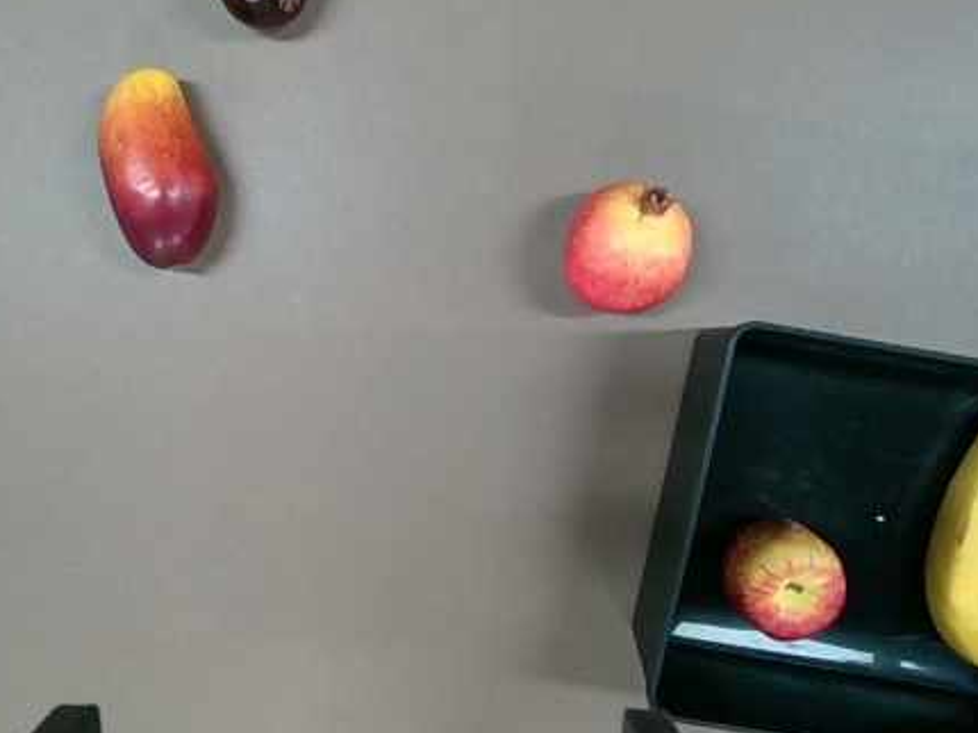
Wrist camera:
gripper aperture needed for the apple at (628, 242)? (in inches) around 2.9 inches
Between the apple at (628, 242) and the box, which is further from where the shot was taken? the box
